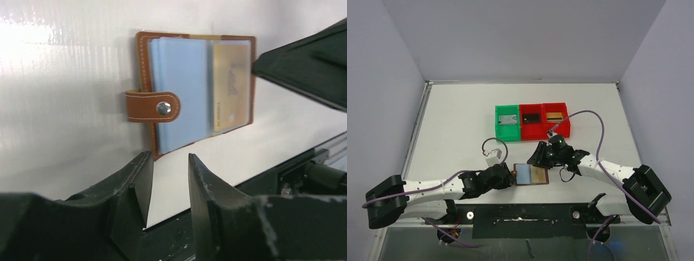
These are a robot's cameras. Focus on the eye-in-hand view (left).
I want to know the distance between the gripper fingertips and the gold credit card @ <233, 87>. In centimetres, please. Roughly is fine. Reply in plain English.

From the fingertips, the distance to the gold credit card @ <233, 87> comes to 12 cm.

